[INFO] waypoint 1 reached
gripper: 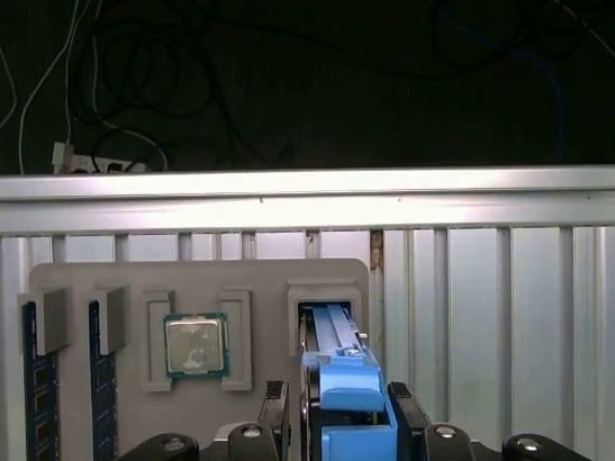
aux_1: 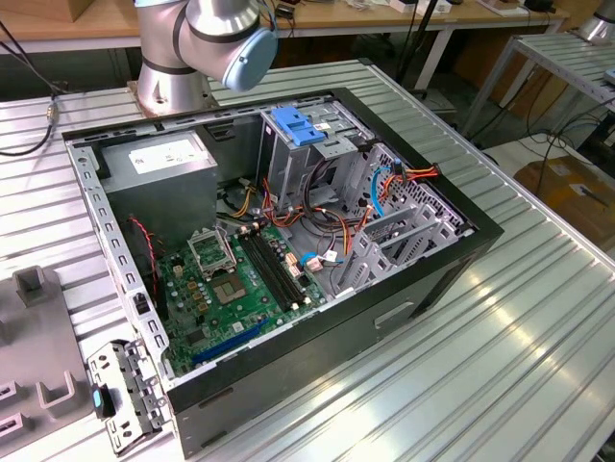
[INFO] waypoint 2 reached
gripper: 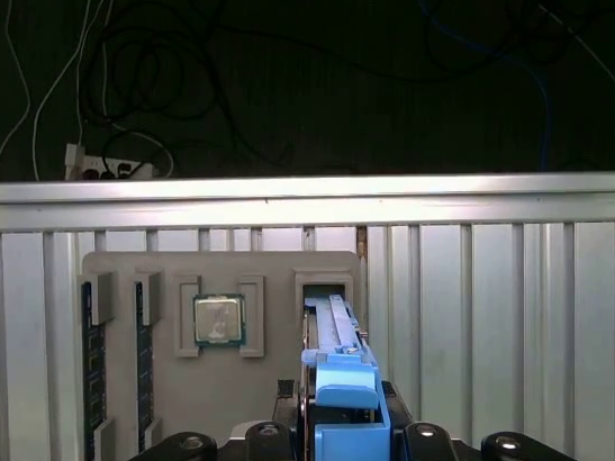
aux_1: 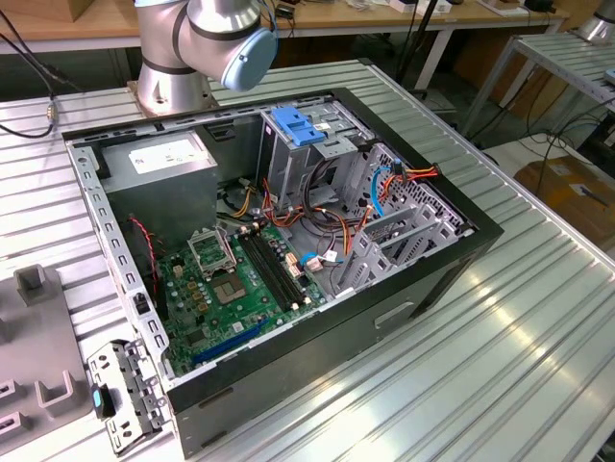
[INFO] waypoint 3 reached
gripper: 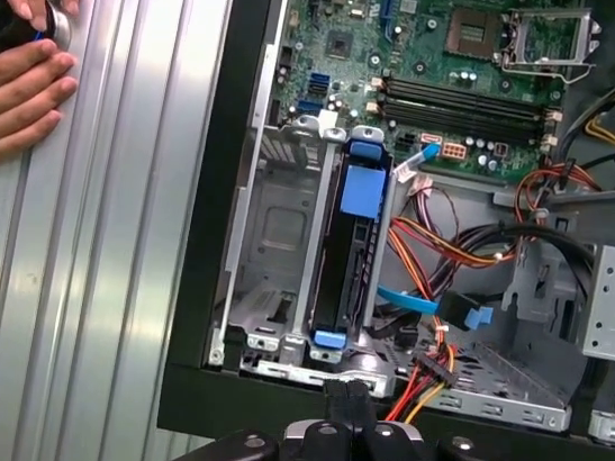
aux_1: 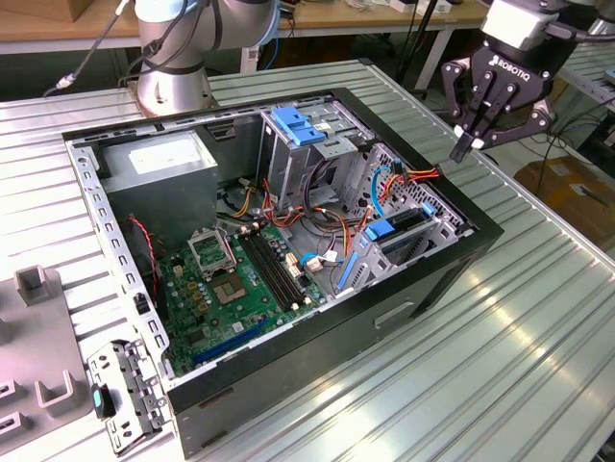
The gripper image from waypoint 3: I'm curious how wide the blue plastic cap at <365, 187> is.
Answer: 0.022 meters
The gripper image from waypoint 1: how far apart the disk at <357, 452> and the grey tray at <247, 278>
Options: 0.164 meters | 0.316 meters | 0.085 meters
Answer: 0.164 meters
